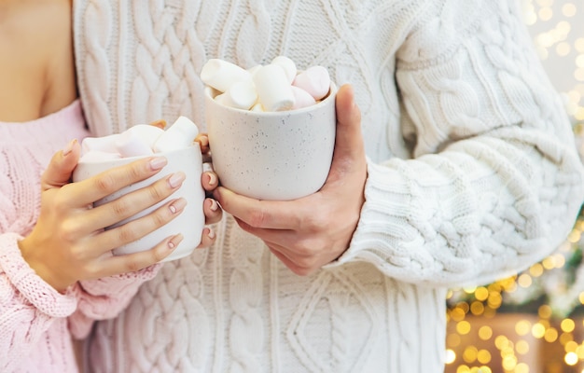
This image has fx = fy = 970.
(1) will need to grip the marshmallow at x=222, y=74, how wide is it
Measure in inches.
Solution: 0.8 inches
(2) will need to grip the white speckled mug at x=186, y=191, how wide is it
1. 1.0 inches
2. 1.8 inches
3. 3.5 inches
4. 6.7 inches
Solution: 3. 3.5 inches
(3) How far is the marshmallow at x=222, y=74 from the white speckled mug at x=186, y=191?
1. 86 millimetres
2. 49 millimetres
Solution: 1. 86 millimetres
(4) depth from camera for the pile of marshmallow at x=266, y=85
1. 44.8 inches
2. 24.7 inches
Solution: 2. 24.7 inches
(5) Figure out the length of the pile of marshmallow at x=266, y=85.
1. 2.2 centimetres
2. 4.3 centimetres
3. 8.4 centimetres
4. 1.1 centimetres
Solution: 3. 8.4 centimetres
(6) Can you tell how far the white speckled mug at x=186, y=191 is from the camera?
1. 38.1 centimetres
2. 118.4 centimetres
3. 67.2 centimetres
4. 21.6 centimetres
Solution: 3. 67.2 centimetres
